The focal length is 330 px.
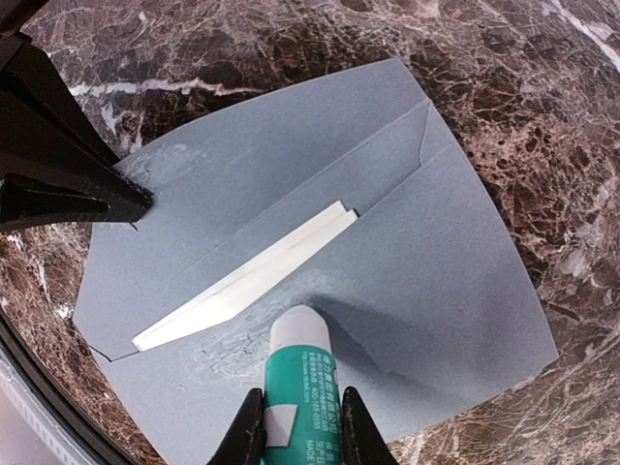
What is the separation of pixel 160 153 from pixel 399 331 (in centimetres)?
11.5

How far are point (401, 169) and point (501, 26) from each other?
0.070m

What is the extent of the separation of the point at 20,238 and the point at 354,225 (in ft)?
0.765

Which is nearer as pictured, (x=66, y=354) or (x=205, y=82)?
(x=205, y=82)

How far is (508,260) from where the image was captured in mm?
102

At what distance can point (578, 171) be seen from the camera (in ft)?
0.296

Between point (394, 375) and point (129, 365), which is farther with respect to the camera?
point (129, 365)

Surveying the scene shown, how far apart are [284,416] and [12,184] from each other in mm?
133

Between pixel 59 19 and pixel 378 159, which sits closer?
pixel 378 159

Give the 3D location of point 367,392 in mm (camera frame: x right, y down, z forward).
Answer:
(26, 63, 120)

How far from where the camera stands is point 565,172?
9.2cm

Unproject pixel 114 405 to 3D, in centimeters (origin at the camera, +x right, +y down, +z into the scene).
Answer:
(-12.0, 11.1, 17.1)

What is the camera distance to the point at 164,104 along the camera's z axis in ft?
0.438

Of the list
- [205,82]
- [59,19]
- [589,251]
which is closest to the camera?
[589,251]

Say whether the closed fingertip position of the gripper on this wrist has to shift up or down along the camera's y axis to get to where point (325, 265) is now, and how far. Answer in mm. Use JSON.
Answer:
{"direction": "up", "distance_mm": 40}

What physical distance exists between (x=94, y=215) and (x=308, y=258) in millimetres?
88

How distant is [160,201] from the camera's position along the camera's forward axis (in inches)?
5.28

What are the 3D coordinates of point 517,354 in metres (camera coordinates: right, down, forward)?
(0.084, 0.047, 0.104)

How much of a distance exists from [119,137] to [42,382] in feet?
0.725

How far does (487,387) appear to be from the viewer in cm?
10.8

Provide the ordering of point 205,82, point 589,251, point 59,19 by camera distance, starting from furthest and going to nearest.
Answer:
point 59,19, point 205,82, point 589,251

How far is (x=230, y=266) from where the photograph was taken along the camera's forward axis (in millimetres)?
130

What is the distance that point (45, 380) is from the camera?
199 millimetres

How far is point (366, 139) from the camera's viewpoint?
109 millimetres

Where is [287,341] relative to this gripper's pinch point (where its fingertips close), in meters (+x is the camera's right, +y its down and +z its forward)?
(-0.005, -0.019, 0.004)

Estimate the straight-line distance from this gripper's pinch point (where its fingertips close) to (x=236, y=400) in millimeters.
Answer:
59

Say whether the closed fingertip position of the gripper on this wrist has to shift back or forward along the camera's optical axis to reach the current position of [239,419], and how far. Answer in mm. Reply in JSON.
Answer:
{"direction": "back", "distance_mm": 20}
